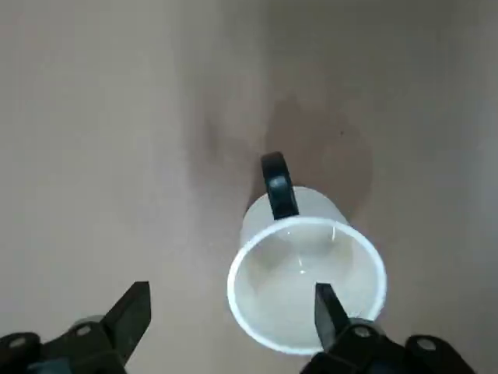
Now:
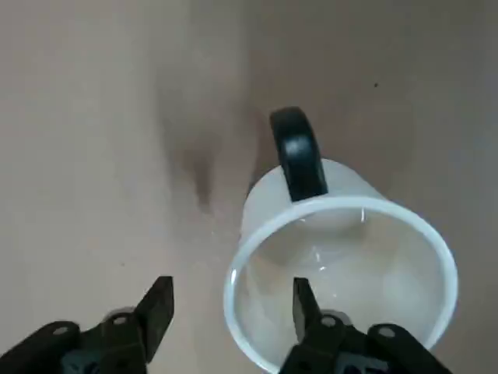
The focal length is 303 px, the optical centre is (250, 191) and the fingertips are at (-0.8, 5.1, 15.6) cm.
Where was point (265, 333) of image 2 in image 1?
[260, 318]
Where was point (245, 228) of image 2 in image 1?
[242, 237]
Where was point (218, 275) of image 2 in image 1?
[221, 272]
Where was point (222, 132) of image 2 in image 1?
[228, 164]
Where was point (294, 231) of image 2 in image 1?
[282, 241]
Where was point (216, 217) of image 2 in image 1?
[222, 228]
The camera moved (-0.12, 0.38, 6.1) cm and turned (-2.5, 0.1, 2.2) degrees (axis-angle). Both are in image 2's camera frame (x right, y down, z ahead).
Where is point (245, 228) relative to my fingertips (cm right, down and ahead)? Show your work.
Match in image 1: (242, 237)
Lens distortion: small
Corrected for the turn = (242, 237) rotated by (2.5, -0.1, -2.2) degrees = (243, 224)
Disparity in y = 224 − 228 = -4 px, too small to triangulate
Depth by eye ≈ 14.1 cm
Right of the camera = (x − centre x) × depth ÷ focal length = (245 − 250) × 14.1 ÷ 303 = -0.2 cm
Down from the camera = (y − centre y) × depth ÷ focal length = (228 − 191) × 14.1 ÷ 303 = 1.7 cm
From the fingertips = (right, down, depth) − fingertips = (-0.2, 1.7, 14.1) − (-0.8, 5.1, 15.6) = (0.6, -3.4, -1.5) cm
If I closed now, would that point be between the fingertips? no
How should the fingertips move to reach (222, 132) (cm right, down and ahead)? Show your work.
Match in image 1: (228, 164)
Lens distortion: small
Corrected for the turn = (228, 164) rotated by (2.5, -0.1, -2.2) degrees = (226, 151)
Disparity in y = 151 − 132 = 19 px
Pixels from centre = 151 − 191 = -40 px
Depth = (focal length × move down − pixels from centre × move ahead) ÷ disparity = (303 × 0.38 − (-40) × 6.1) ÷ 19 = (115.14 − (-244)) ÷ 19 = 359.14 ÷ 19 = 18.9 cm
Right of the camera = (x − centre x) × depth ÷ focal length = (222 − 250) × 18.9 ÷ 303 = -1.7 cm
Down from the camera = (y − centre y) × depth ÷ focal length = (132 − 191) × 18.9 ÷ 303 = -3.7 cm
From the fingertips = (right, down, depth) − fingertips = (-1.7, -3.7, 18.9) − (-0.8, 5.1, 15.6) = (-0.9, -8.8, 3.3) cm
If I closed now, would that point be between the fingertips? no
